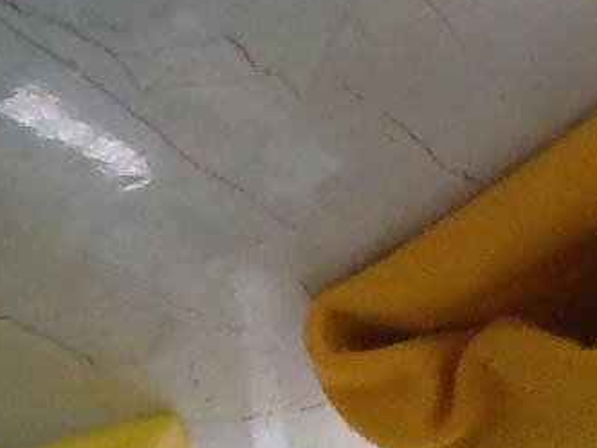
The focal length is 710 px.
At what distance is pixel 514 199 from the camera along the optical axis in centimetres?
7.6

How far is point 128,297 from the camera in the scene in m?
0.072

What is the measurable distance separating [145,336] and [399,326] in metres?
0.028

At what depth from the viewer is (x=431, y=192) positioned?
0.243 feet

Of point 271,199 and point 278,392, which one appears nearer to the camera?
point 271,199

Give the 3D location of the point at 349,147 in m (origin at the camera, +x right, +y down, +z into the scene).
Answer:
(0.005, -0.007, 0.065)

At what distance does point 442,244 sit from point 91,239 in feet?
0.120

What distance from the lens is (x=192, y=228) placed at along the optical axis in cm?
6.7

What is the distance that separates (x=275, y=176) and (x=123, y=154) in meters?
0.014

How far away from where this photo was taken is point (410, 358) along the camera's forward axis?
0.080 m

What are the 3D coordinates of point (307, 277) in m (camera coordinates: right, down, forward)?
(0.001, 0.006, 0.079)

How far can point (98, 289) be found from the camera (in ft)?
0.230

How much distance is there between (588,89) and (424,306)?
0.030 meters

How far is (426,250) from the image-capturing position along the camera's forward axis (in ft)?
0.255

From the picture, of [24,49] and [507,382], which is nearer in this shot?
[24,49]

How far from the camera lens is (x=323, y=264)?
0.256ft

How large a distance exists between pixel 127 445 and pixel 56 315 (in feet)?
0.066

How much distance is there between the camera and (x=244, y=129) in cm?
6.0

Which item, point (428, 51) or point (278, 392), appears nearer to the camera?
point (428, 51)

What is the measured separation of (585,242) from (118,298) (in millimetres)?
52

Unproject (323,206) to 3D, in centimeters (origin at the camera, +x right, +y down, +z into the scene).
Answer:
(0.3, -0.2, 7.0)
